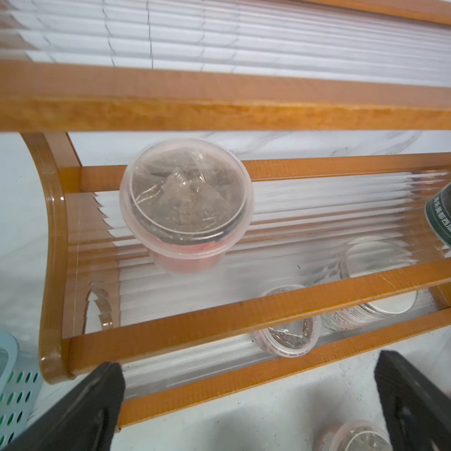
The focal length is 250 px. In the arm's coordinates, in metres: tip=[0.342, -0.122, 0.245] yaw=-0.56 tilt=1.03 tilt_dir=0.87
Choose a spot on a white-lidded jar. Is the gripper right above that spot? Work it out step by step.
White-lidded jar: at (185, 188)
Where the gripper would land: (187, 382)
Gap right in the image ~ -0.025 m
Gap up in the image ~ 0.088 m
Image right, in the arm's axes = (cos(yaw), sin(yaw)) = (cos(-0.56), sin(-0.56)) = (0.847, -0.531)
Image up, in the arm's axes = (-sin(yaw), cos(yaw)) = (0.531, 0.847)
Move = gap right * image right + gap up * image up = -0.025 * (0.847, -0.531) + 0.088 * (0.531, 0.847) = (0.026, 0.088) m
New position = tip + move = (0.342, -0.122) + (0.026, 0.088) = (0.368, -0.034) m
Length of the move = sqrt(0.026**2 + 0.088**2) = 0.092 m
Lined up (within 0.02 m)? 0.092 >= 0.02, so no
